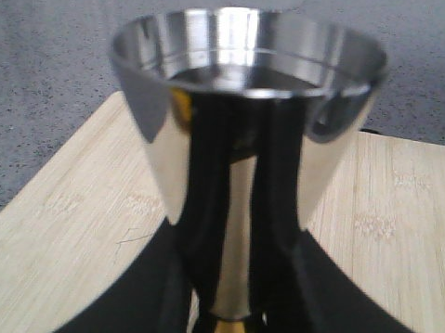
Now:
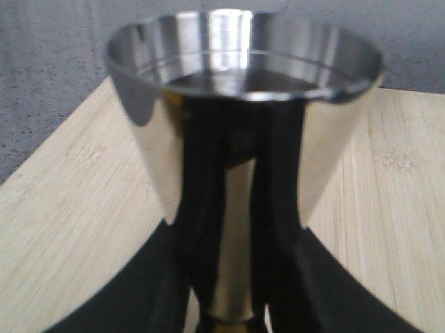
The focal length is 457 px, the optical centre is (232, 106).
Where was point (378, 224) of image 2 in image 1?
hidden
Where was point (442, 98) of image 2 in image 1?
[438, 150]
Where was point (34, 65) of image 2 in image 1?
[32, 84]
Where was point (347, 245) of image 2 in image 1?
out of view
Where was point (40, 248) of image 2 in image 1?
[3, 316]
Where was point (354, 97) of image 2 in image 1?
on the gripper
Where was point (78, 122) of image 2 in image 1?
[61, 164]
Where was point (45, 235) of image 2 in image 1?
[9, 301]
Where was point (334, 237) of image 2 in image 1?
hidden
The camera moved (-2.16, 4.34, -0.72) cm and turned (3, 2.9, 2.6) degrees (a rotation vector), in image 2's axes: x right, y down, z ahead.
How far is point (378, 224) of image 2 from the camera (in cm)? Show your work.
In image 1: hidden, so can't triangulate
Depth by eye ~ 20.2 cm
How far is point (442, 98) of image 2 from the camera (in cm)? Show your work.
In image 1: (438, 150)
Lens distortion: small
Corrected for the turn = (438, 150) rotated by (-3, -2.9, -2.6) degrees = (414, 164)
Disparity in y = 164 - 98 = 66 px
Pixels from centre = 164 - 106 = 58 px
Depth = (focal length * move down - pixels from centre * move ahead) / disparity = (457 * 4.34 - 58 * (-0.72)) / 66 = (1983.38 - (-41.76)) / 66 = 2025.14 / 66 = 30.7 cm
